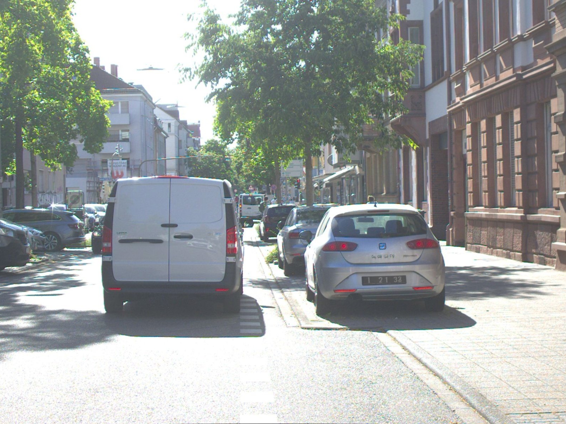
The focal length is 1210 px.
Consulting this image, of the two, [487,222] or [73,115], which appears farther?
[73,115]

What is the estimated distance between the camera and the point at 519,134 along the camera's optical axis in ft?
94.9

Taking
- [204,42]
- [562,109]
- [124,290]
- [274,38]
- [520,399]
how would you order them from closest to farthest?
[520,399]
[124,290]
[562,109]
[274,38]
[204,42]

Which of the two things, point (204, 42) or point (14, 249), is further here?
point (204, 42)

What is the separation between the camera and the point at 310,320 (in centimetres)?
1577

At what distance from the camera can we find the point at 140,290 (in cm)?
1552

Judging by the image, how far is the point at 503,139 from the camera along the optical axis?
101 ft

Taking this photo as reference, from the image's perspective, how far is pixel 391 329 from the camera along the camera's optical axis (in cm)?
1448

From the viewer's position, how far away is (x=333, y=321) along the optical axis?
15.4 m

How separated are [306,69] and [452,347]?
2025cm

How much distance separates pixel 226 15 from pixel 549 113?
9466 millimetres

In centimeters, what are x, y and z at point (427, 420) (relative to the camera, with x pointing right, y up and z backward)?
(101, -146, -851)

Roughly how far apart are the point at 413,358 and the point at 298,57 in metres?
18.7

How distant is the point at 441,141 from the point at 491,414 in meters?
32.4

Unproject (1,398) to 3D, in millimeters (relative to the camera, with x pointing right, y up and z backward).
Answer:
(-2155, -1423, -9271)

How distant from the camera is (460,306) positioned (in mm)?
16973

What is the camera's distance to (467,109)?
35703mm

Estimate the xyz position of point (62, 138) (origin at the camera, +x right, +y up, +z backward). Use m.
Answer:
(-8.46, 2.82, -46.44)

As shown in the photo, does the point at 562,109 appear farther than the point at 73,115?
No

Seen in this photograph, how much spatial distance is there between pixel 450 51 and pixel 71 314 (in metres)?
24.9

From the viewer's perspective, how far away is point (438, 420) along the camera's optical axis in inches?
333

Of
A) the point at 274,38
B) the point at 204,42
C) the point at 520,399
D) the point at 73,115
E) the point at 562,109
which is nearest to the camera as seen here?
the point at 520,399

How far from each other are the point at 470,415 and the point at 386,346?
4.21 metres
